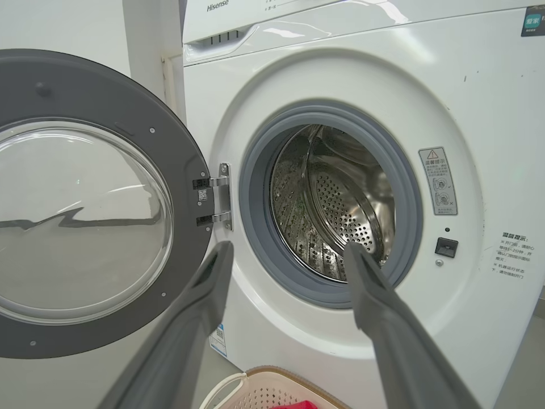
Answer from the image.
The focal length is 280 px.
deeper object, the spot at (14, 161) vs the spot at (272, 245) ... The spot at (272, 245).
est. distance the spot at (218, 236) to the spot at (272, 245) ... 12.5 centimetres.
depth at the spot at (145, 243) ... 49.9 centimetres.
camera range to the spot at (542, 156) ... 25.1 centimetres.
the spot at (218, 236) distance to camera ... 62.3 centimetres.
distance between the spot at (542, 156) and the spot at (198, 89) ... 52.4 centimetres.
